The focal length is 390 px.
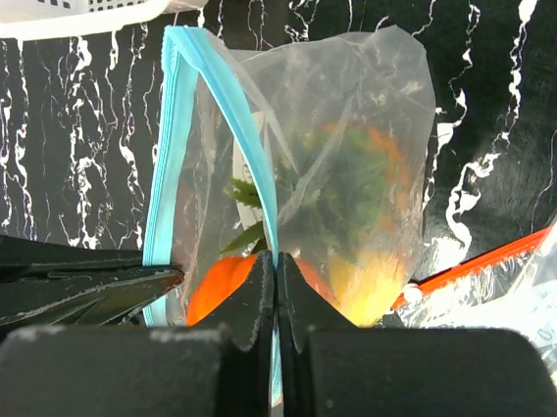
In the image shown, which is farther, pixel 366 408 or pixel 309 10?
pixel 309 10

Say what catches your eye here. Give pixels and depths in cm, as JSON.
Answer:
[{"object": "zipper", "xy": [248, 137], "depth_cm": 9.0}]

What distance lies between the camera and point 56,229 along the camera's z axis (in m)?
0.570

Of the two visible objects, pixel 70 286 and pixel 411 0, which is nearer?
pixel 70 286

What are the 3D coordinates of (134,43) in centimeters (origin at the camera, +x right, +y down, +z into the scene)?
(-16.8, -19.4, 44.8)

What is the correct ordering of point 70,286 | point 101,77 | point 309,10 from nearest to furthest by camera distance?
point 70,286 → point 309,10 → point 101,77

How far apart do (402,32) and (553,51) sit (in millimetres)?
113

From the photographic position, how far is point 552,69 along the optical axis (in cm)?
28.6

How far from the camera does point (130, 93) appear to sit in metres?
0.464

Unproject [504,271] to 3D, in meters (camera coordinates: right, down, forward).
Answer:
(0.193, 0.054, 0.323)

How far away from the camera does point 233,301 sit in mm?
94

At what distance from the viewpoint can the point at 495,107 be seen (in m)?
0.306

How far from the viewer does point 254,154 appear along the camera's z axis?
0.296 ft

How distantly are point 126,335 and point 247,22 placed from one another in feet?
1.321

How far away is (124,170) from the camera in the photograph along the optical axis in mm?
490

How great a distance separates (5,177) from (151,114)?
32.2 cm

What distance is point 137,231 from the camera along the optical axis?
499 millimetres

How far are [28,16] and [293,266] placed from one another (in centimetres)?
47.6
